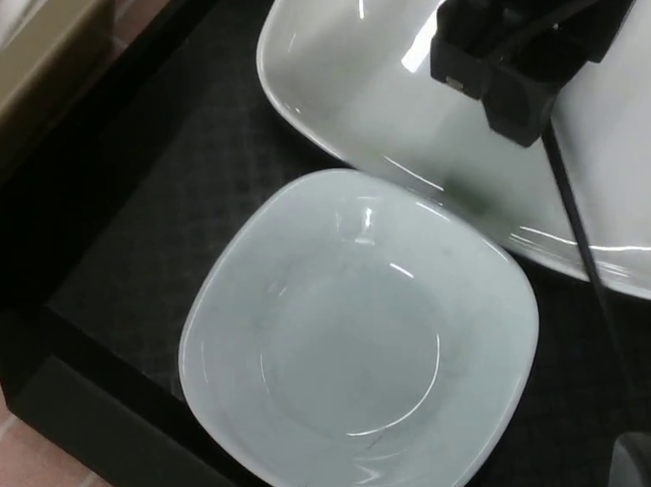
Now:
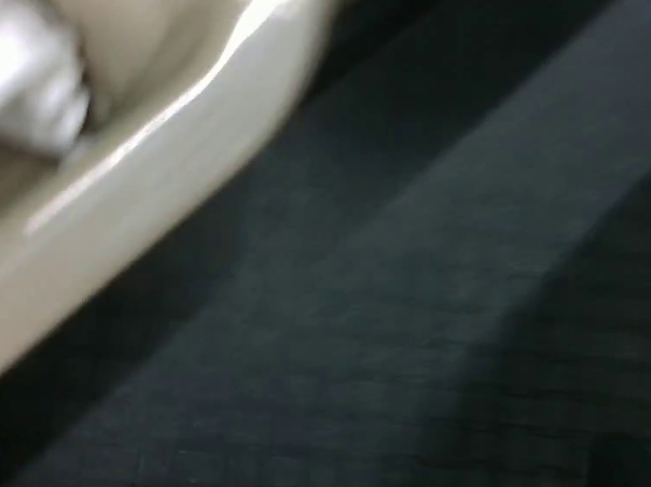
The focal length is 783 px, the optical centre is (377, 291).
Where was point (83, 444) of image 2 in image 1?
[151, 197]
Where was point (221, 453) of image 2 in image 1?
[229, 188]
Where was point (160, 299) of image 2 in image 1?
[173, 112]
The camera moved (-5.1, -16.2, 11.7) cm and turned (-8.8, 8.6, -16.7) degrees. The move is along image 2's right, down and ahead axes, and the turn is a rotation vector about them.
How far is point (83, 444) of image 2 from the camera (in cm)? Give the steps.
Match in image 1: (151, 197)
Lens distortion: small
Without the rotation = (151, 197) rotated by (8.8, -8.6, 16.7) degrees = (66, -22)
Shift in y = -22 − 444 = -466 px
Pixels from centre = -22 − 291 = -313 px
Depth = (focal length × move down − pixels from centre × move ahead) ÷ shift = (783 × (-16.2) − (-313) × 11.7) ÷ (-466) = (-12684.6 − (-3662.1)) ÷ (-466) = -9022.5 ÷ (-466) = 19.4 cm
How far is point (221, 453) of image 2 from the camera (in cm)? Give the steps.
Match in image 1: (229, 188)
Lens distortion: small
Without the rotation = (229, 188) rotated by (8.8, -8.6, 16.7) degrees = (154, -3)
Shift in y = -3 − 453 = -456 px
Pixels from centre = -3 − 291 = -294 px
Depth = (focal length × move down − pixels from centre × move ahead) ÷ shift = (783 × (-16.2) − (-294) × 11.7) ÷ (-456) = (-12684.6 − (-3439.8)) ÷ (-456) = -9244.8 ÷ (-456) = 20.3 cm
